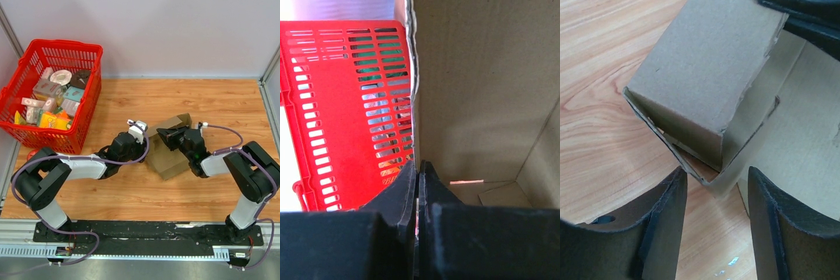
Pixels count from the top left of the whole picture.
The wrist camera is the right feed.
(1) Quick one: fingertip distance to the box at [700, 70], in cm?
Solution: 6.4 cm
